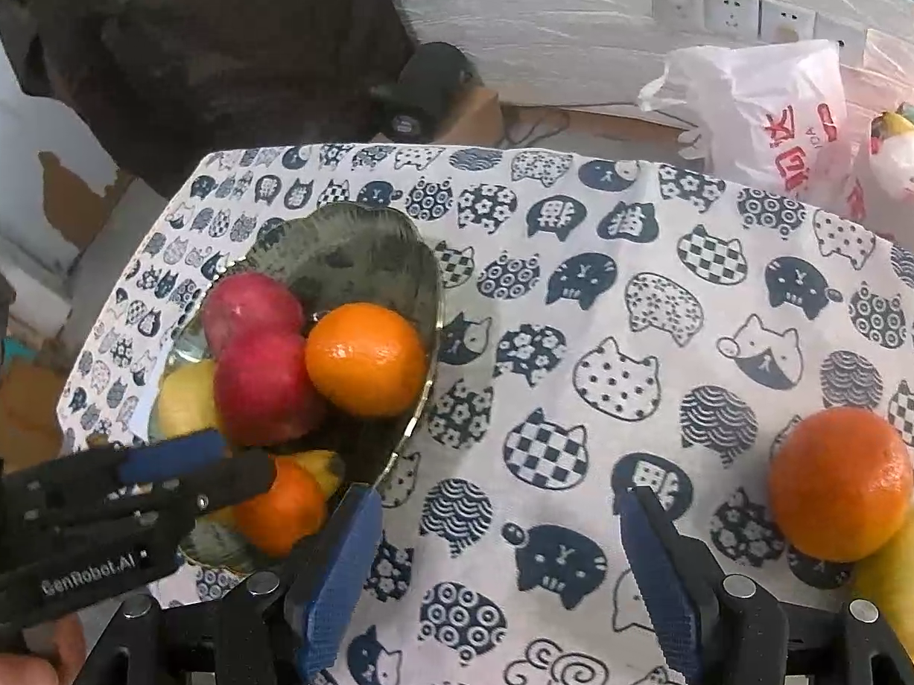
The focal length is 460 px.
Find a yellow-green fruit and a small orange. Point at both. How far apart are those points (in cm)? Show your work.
Yellow-green fruit: at (185, 406), depth ≈ 24.0 cm
Small orange: at (367, 359), depth ≈ 20.9 cm
Offset in the image plane ≈ 13.8 cm
Depth offset = 24.0 - 20.9 = 3.1 cm
Total distance = sqrt(offset in the image plane^2 + depth offset^2) = sqrt(13.8^2 + 3.1^2) = 14.1 cm
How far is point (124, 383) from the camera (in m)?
0.365
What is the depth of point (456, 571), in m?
0.196
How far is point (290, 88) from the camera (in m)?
0.607
